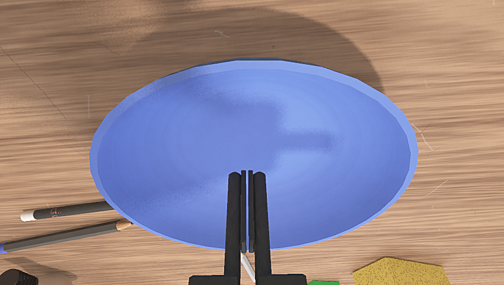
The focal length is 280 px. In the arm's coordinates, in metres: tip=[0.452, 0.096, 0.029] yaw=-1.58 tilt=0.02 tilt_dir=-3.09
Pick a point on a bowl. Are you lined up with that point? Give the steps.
Bowl: pixel (255, 126)
Going straight down, the gripper lands at: (246, 139)
Error right in the image ≈ 0.005 m
Error up in the image ≈ 0.010 m
Image right, in the arm's axes = (cos(yaw), sin(yaw)) = (cos(-1.58), sin(-1.58)) = (-0.009, -1.000)
Image up, in the arm's axes = (-sin(yaw), cos(yaw)) = (1.000, -0.009)
Move = error right × image right + error up × image up = 0.005 × (-0.009, -1.000) + 0.010 × (1.000, -0.009) = (0.010, -0.005) m
Goal = tip + move = (0.452, 0.096) + (0.010, -0.005) = (0.462, 0.091) m
Distance to move = √(0.010² + (-0.005)²) = 0.011 m
Lined up (within 0.02 m)? 0.011 < 0.02, so yes
